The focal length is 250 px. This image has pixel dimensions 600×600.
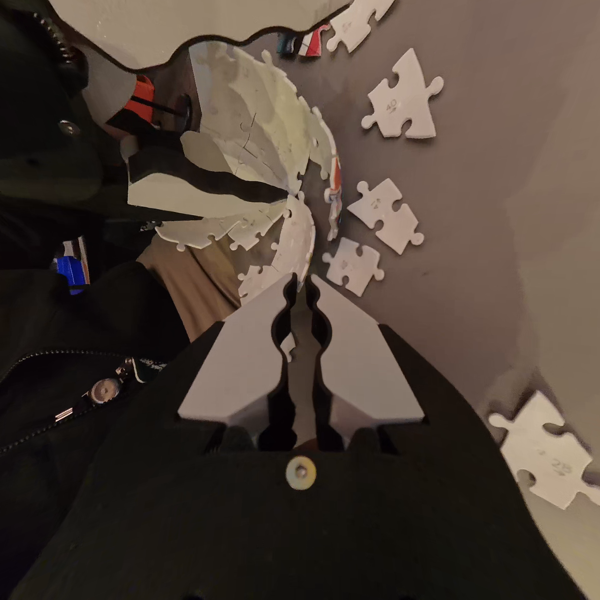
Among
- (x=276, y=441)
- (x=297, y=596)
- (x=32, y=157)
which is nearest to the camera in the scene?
(x=297, y=596)

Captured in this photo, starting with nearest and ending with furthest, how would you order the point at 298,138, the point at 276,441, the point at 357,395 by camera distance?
1. the point at 357,395
2. the point at 298,138
3. the point at 276,441

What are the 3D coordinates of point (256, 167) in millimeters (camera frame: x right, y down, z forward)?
(-32, -95, 182)

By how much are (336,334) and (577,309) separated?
83 millimetres

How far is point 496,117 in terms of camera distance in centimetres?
9.5

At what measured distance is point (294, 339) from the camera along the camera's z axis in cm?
19.2

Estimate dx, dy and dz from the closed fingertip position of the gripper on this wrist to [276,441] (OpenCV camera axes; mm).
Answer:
(-20, 130, 51)

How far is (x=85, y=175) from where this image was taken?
0.109 metres

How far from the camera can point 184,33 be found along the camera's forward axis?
8.0 centimetres

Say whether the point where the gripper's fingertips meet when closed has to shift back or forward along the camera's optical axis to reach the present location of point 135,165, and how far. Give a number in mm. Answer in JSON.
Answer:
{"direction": "back", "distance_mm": 31}

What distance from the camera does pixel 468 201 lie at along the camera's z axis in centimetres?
10.5

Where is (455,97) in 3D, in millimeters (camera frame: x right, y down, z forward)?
(64, -83, 103)

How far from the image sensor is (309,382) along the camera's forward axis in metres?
0.185

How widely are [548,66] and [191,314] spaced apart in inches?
14.53

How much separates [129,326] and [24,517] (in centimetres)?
18.2

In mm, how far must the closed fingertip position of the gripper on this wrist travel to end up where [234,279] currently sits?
198

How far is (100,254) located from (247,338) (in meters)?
0.474

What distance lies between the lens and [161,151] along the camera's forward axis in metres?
0.124

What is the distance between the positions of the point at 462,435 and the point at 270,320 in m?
0.067

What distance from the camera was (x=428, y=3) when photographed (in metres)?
0.105

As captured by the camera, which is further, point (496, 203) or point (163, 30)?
point (496, 203)

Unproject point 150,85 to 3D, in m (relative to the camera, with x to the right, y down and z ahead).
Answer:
(-0.341, -0.489, 0.575)

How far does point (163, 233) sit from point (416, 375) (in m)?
0.186

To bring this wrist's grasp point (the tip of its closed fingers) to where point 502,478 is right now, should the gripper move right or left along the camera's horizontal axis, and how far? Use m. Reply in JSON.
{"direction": "right", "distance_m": 0.042}

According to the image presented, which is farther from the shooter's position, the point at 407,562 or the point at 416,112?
the point at 416,112

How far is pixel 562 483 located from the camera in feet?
0.305
